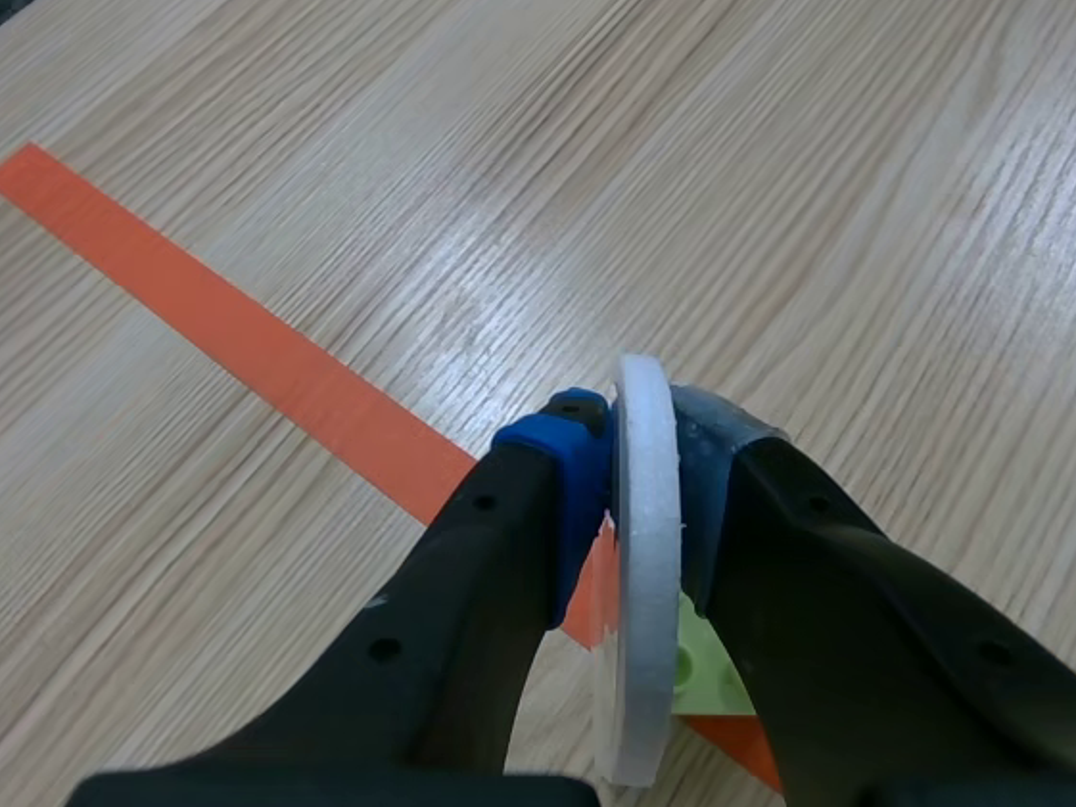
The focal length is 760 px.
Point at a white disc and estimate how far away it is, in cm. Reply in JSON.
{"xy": [637, 599], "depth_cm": 9.4}
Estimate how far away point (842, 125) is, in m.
0.219
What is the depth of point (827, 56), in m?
0.230
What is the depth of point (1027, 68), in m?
0.219
